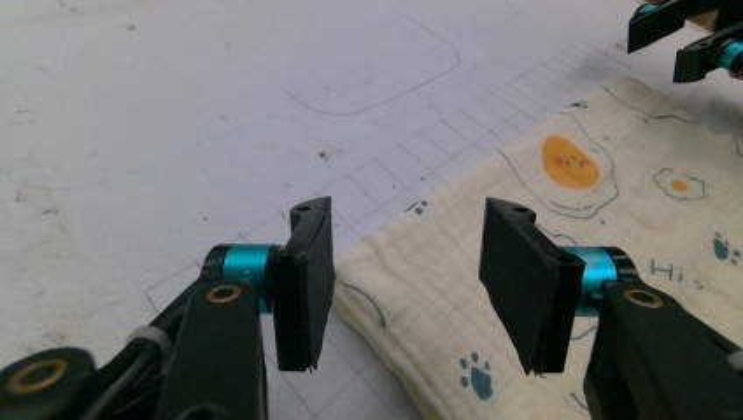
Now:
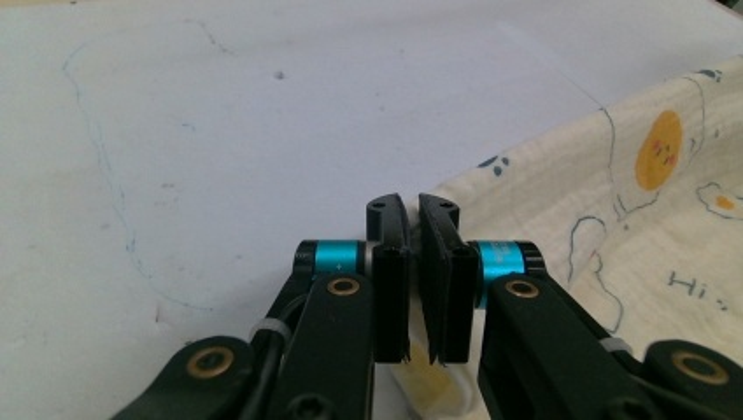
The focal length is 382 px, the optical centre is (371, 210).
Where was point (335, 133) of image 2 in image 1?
[184, 65]
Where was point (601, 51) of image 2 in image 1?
out of view
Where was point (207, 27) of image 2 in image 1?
out of view
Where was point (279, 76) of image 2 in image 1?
[131, 27]
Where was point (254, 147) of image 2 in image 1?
[107, 79]
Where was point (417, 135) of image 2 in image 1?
[260, 61]
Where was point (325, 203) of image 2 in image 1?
[173, 113]
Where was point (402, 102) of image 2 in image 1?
[247, 39]
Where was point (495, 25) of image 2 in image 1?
out of view
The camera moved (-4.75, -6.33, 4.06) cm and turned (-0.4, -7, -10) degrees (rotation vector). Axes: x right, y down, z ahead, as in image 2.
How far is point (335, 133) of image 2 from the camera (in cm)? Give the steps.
Match in image 1: (184, 65)
Lens distortion: small
With the camera's turn undone = (184, 65) rotated by (0.4, 7, 10) degrees = (265, 44)
Disparity in y = 44 - 133 = -89 px
Pixels from centre = 44 - 210 = -166 px
Depth = (focal length * move down - pixels from centre * move ahead) / disparity = (382 * (-6.33) - (-166) * 4.06) / (-89) = (-2418.06 - (-673.96)) / (-89) = -1744.1 / (-89) = 19.6 cm
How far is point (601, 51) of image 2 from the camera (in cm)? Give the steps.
Match in image 1: out of view, so can't triangulate
Estimated depth ~ 30.5 cm
